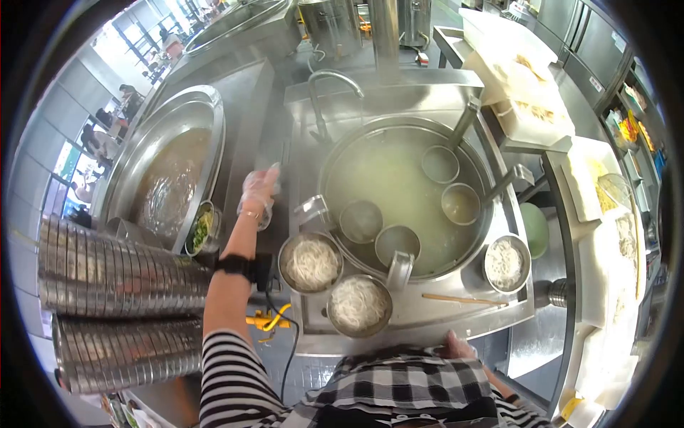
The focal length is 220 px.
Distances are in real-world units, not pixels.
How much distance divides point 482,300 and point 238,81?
130.3cm

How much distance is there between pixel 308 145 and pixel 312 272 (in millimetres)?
420

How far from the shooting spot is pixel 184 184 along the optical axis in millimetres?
859

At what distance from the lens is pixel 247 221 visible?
0.384 meters

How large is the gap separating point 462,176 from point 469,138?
15.0 cm

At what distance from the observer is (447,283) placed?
1.705 feet

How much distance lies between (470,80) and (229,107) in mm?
931

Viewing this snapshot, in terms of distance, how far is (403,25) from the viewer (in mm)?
1588

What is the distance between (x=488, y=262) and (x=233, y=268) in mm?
596

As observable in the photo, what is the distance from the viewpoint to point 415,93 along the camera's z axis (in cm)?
65.5

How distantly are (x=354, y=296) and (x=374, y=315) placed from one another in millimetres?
68

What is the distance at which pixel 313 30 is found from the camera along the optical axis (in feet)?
5.300

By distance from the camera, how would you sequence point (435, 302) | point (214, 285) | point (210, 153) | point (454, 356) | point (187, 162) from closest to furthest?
point (214, 285)
point (454, 356)
point (435, 302)
point (210, 153)
point (187, 162)

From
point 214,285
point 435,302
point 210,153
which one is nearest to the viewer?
point 214,285

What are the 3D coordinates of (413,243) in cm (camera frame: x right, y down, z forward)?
(20.4, 8.2, 60.1)

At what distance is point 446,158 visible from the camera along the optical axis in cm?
65.8

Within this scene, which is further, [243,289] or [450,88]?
[450,88]

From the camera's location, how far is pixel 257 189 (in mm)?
415

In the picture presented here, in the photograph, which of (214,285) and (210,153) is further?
(210,153)

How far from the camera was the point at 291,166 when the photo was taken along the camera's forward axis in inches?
27.66

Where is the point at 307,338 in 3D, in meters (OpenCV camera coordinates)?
(-0.088, 0.320, 0.500)

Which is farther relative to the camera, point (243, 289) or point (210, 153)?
point (210, 153)

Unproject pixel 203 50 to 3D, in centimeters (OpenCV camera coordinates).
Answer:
(-126.4, -150.0, 126.9)
